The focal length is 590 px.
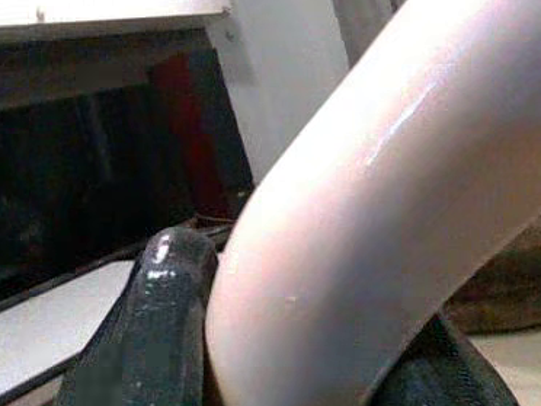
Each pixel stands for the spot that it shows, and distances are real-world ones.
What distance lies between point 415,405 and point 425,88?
0.031m

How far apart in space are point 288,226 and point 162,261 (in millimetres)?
20

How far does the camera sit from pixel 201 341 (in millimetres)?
65

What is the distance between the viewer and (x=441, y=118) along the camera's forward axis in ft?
0.194

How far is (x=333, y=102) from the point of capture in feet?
0.213

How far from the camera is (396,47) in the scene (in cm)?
6.2

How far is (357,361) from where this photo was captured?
0.062 metres

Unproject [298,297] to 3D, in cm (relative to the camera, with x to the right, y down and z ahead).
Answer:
(0.3, 1.0, 6.1)

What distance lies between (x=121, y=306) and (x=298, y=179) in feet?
0.085

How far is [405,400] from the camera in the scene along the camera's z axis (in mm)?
61

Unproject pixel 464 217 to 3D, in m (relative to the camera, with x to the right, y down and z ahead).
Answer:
(0.019, 0.001, 0.060)

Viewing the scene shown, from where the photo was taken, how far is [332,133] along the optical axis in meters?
0.063

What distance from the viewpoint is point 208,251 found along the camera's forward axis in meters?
0.079

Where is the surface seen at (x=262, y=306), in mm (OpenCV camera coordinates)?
(-1, 11, 62)

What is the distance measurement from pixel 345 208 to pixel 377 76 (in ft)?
0.047

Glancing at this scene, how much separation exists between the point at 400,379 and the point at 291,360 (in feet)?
0.039

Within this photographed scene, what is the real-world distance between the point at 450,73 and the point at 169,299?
0.038 meters

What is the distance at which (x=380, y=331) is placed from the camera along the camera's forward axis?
6.2cm
